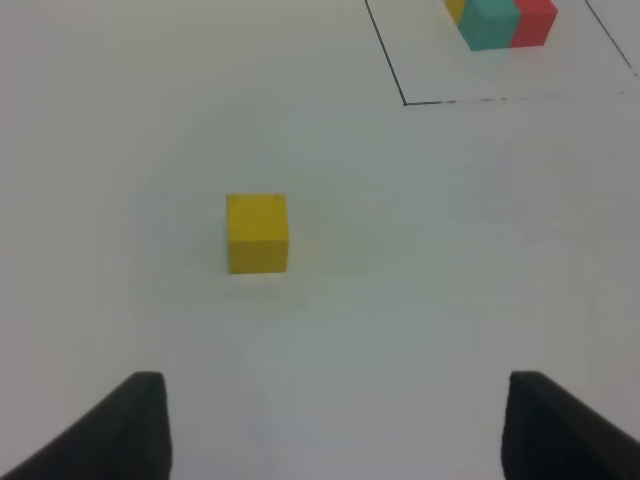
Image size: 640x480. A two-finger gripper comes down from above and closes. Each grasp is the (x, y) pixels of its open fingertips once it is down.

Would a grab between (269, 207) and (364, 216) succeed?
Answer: No

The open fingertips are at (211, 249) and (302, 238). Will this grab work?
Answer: Yes

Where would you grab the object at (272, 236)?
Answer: [[212, 244], [301, 241]]

